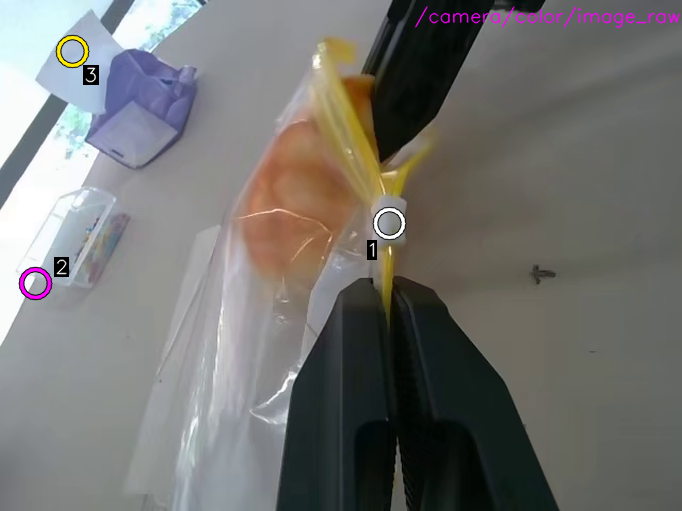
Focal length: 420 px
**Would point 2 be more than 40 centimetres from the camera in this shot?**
Yes.

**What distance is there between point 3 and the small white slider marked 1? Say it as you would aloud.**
Fifty-four centimetres.

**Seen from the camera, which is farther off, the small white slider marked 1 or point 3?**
Point 3.

